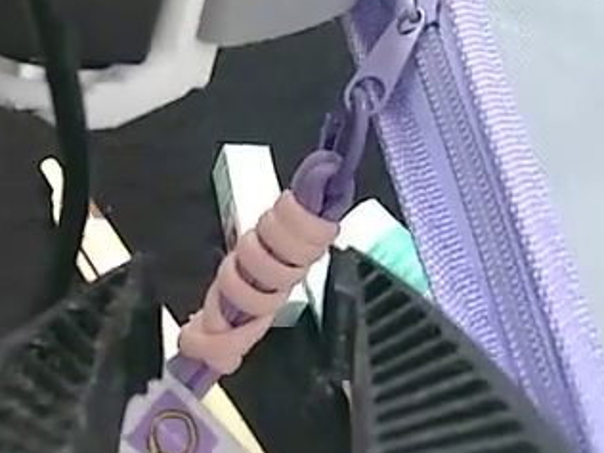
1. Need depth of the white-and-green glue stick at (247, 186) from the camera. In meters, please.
0.274 meters
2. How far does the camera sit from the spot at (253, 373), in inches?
10.0 inches
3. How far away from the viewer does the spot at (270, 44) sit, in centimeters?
33.6 centimeters
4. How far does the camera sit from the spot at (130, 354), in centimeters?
11.9 centimeters
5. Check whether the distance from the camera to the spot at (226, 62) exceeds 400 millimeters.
No
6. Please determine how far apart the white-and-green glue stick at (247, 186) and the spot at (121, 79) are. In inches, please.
6.4 inches
